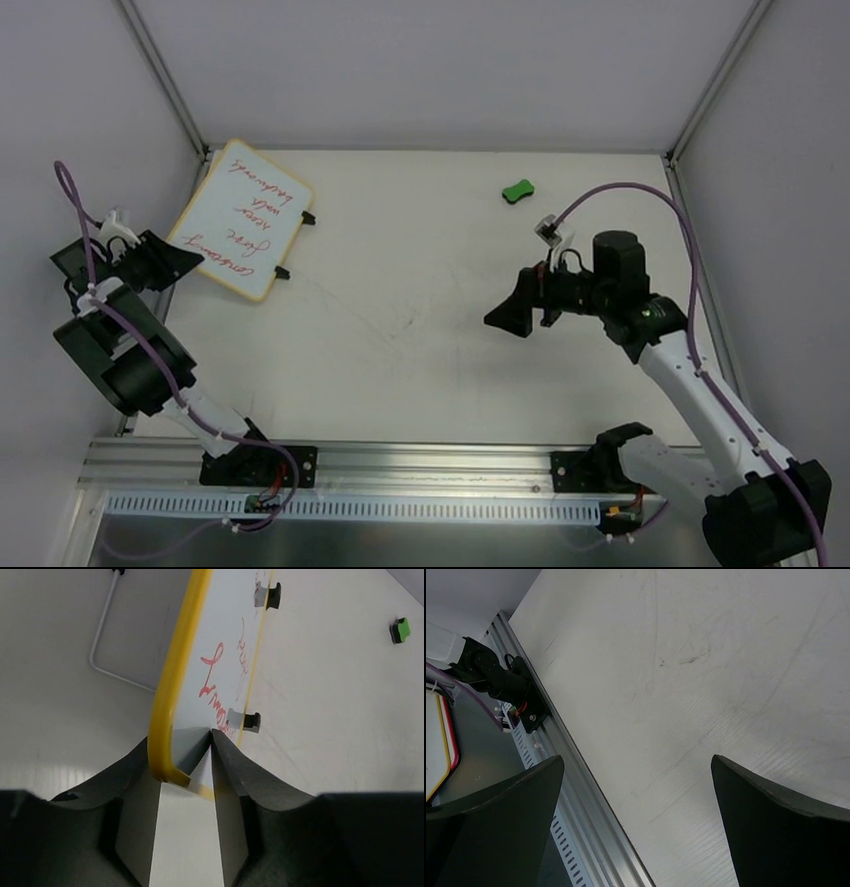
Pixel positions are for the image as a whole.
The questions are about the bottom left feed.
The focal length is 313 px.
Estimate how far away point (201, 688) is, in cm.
12.0
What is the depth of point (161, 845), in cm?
25.7
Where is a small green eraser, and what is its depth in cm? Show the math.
Location: (401, 630)
Opposite edges: (397, 619), (403, 642)
Size in the image = √((403 − 397)² + (642 − 619)²) = 24 px
True size ≈ 5.1 cm
Depth = focal length × true size / size in the image = 313 × 5.1 / 24 = 66.5 cm
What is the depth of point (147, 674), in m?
0.262
